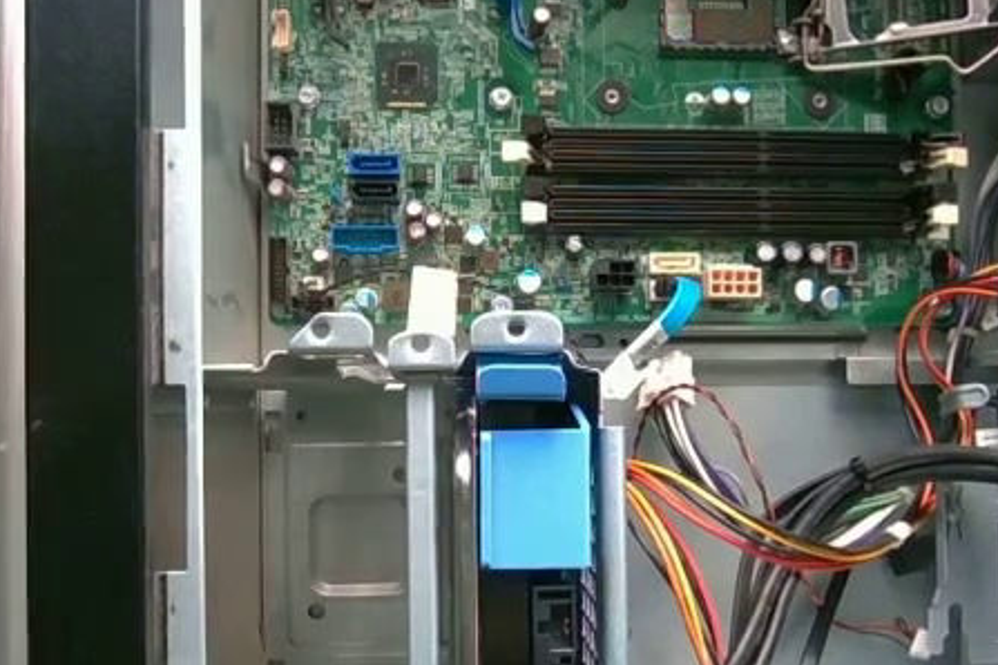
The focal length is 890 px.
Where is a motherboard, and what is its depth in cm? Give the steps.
Pixel: (548, 88)
Edge pixels: (266, 88), (952, 88)
Apparent span = 952 - 266 = 686 px
Actual span ≈ 24.7 cm
Distance = focal length * actual span / apparent span = 890 * 24.7 / 686 = 32.0 cm
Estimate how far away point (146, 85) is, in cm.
14.9
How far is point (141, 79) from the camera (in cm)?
14.8
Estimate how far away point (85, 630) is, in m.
0.144
